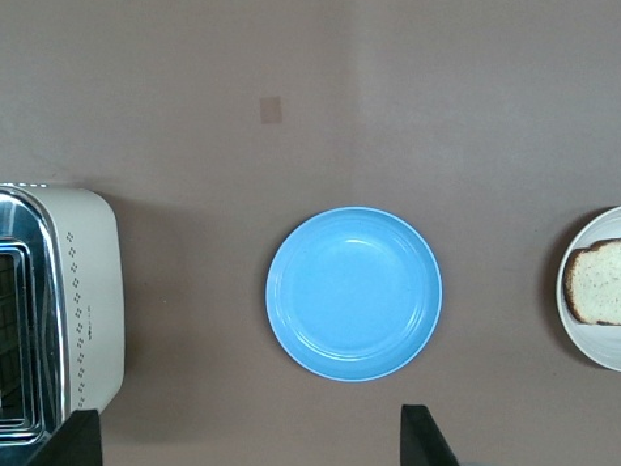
width across the plate located at x=353, y=292: 198 millimeters
nearest to cam (the plate located at x=353, y=292|the toaster located at x=25, y=253): The toaster
